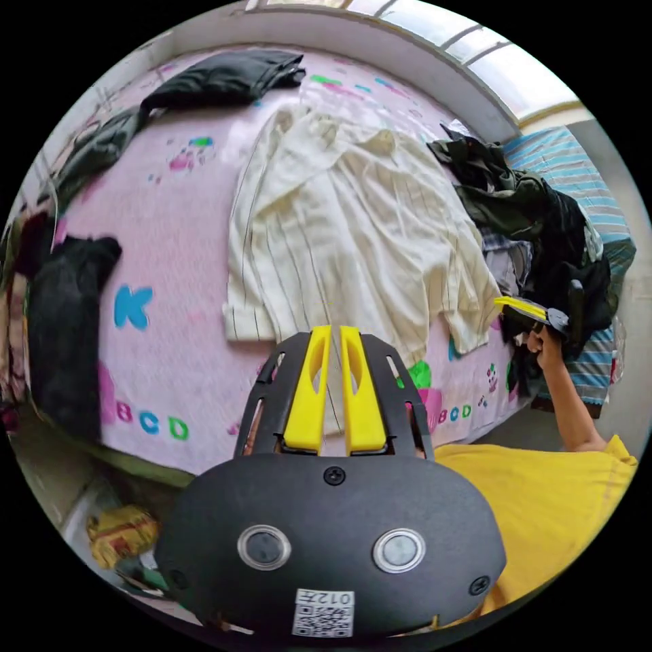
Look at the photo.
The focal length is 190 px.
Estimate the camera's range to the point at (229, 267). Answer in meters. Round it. About 0.22 m from the camera.
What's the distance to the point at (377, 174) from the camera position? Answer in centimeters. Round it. Estimated at 29 cm.
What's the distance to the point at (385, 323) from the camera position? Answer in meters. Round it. It's 0.27 m away.
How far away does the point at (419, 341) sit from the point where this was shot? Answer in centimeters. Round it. It's 29 cm away.
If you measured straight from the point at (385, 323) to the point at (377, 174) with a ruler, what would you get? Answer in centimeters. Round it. It comes to 29 cm.
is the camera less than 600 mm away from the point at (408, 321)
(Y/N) Y
